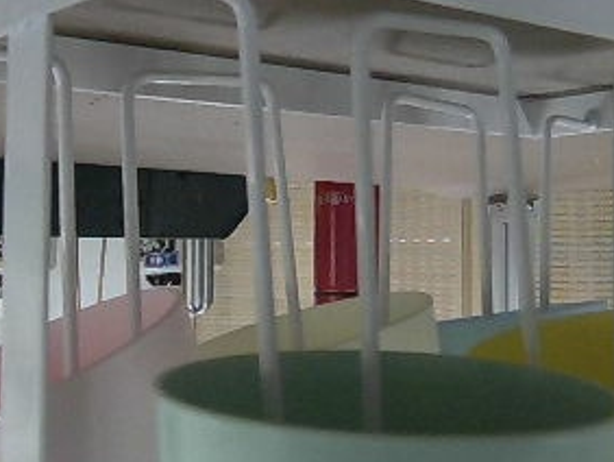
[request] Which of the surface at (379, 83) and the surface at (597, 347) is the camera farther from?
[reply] the surface at (379, 83)
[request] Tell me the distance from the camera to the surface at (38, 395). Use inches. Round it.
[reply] ~7 in
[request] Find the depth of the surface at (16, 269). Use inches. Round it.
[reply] ~7 in
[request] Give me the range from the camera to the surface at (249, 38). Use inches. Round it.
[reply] ~7 in
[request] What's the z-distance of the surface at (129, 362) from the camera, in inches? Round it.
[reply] ~9 in
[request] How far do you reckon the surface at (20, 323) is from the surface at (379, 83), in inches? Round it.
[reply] ~7 in
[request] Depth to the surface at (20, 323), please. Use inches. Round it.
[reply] ~7 in
